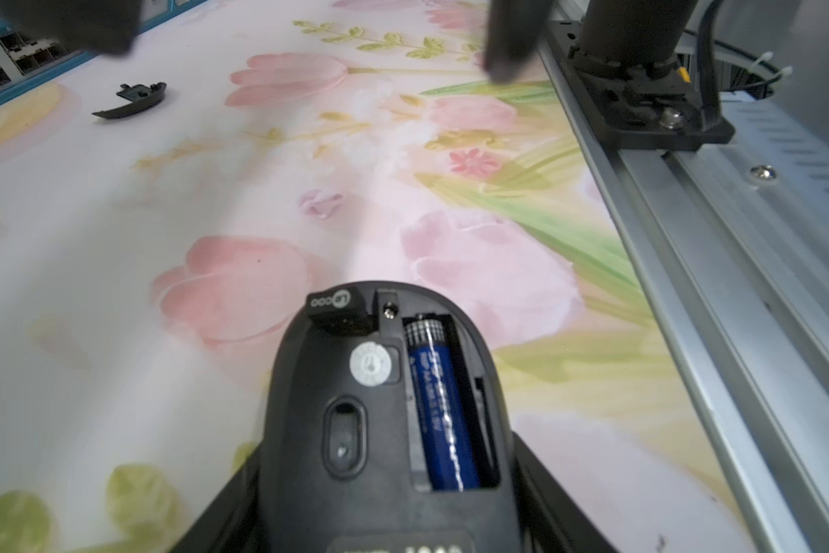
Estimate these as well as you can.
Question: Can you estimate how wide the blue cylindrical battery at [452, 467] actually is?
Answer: Around 0.4 inches across.

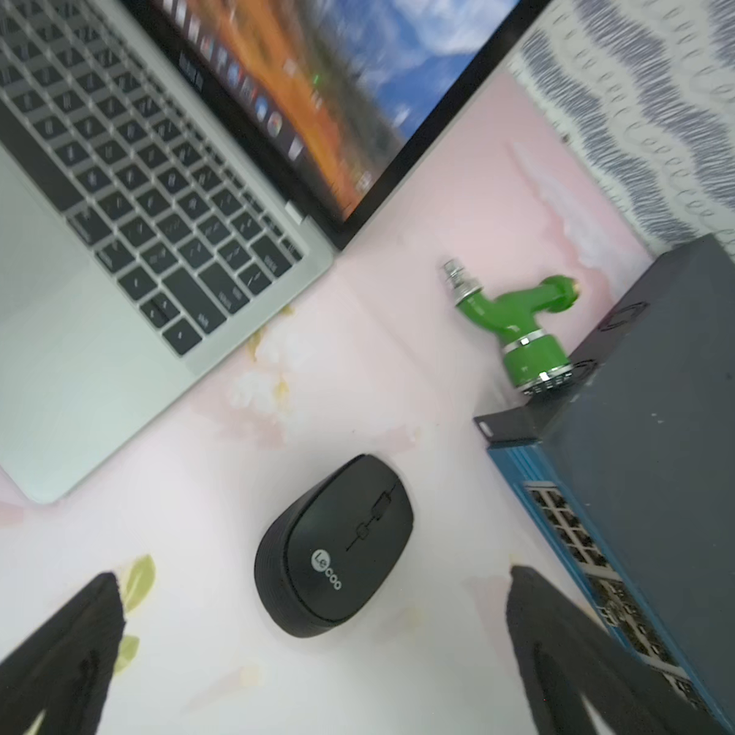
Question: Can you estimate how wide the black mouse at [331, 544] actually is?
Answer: Around 2.4 inches across.

